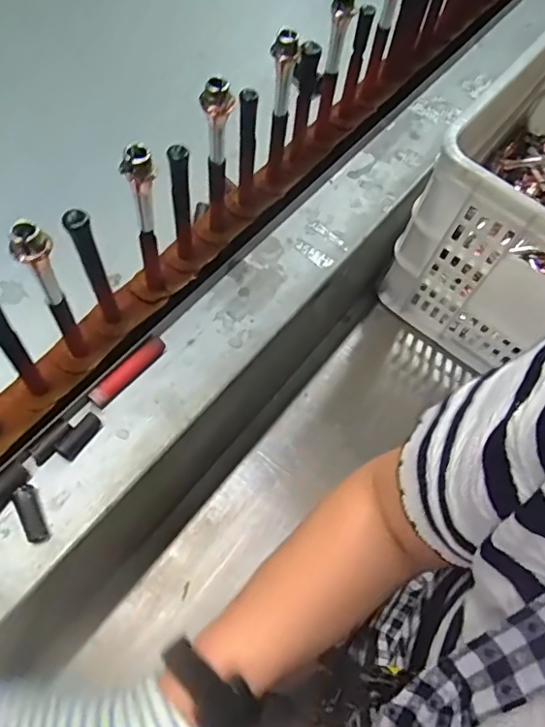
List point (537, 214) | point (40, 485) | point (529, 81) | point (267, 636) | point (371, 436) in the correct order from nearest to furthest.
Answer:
point (267, 636)
point (40, 485)
point (537, 214)
point (371, 436)
point (529, 81)

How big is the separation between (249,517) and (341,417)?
0.189 meters

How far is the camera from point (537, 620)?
207mm

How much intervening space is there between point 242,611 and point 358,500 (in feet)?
0.351

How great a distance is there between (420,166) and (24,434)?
1.946 feet

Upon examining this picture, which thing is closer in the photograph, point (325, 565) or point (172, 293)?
point (325, 565)

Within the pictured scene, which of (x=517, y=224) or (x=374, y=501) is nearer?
(x=374, y=501)

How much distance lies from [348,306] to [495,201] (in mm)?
309

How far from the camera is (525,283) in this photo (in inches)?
24.91

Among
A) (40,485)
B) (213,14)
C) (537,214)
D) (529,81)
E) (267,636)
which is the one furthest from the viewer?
(213,14)

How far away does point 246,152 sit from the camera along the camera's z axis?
1.927ft

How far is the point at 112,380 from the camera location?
527 mm

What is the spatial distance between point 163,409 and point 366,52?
527 millimetres

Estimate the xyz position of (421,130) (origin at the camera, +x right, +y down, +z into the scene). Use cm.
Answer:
(22.1, -34.6, 80.2)

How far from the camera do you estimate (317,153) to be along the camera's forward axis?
2.329ft

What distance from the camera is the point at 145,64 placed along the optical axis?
4.666ft

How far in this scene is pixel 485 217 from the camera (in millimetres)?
603

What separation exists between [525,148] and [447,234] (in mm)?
458

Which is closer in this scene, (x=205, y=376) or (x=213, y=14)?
(x=205, y=376)

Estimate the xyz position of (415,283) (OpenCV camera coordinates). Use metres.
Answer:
(0.205, -0.115, 0.776)

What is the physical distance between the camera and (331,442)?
0.741 meters

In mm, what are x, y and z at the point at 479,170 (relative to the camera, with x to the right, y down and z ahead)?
(217, -203, 568)

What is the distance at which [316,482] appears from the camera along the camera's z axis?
71.2 cm
